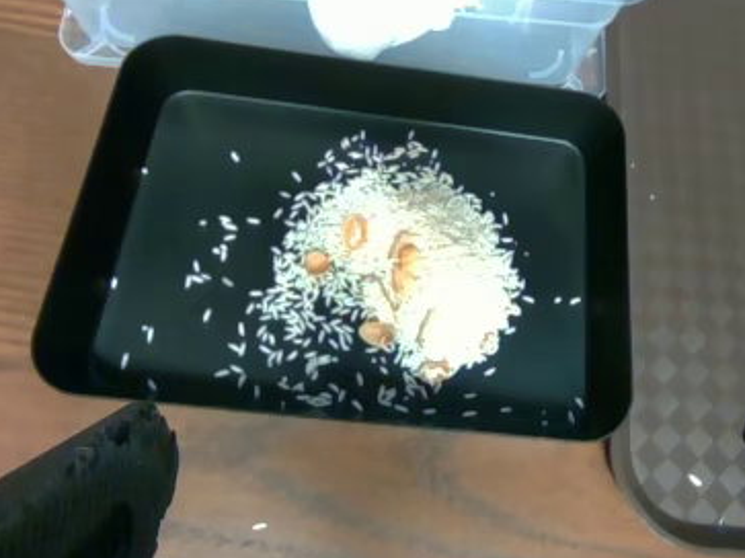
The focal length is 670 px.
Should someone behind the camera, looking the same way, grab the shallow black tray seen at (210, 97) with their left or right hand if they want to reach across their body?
Right.

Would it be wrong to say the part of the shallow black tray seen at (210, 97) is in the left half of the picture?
No.

